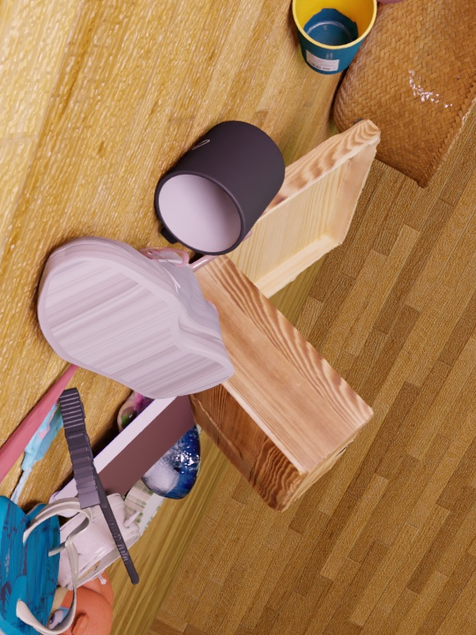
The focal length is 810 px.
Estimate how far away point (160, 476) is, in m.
1.181
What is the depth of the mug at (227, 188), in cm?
67.5
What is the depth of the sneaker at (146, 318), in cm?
58.8
